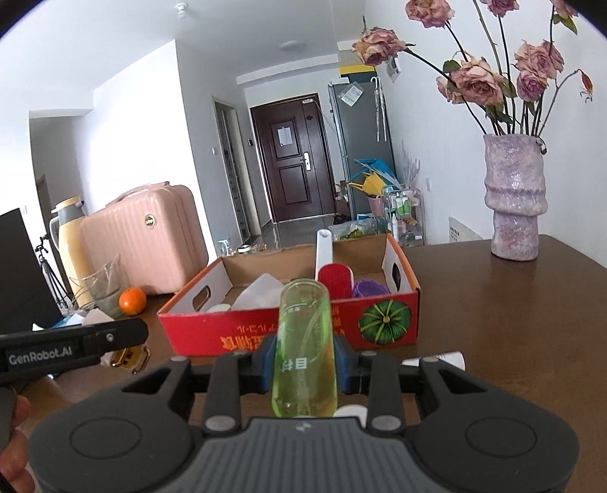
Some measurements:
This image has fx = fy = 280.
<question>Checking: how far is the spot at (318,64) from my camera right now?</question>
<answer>355.4 cm</answer>
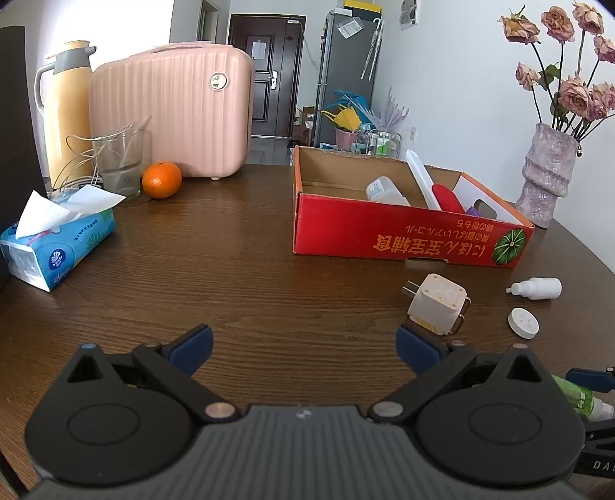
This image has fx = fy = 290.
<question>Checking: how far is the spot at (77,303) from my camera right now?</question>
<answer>20.8 cm</answer>
